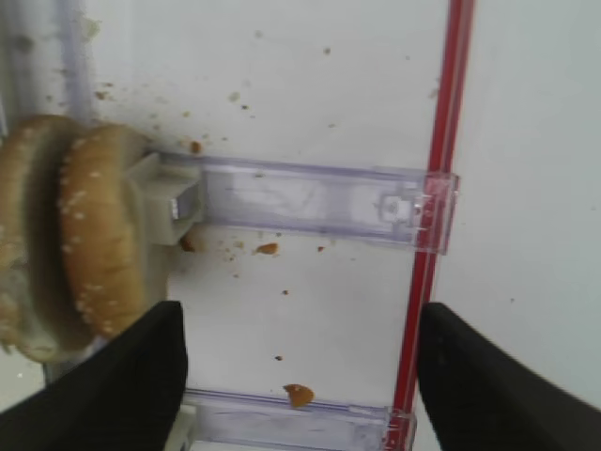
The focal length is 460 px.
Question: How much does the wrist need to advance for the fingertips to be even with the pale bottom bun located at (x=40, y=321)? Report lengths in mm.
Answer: 27

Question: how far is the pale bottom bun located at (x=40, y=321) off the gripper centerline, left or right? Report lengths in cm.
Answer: left by 8.4

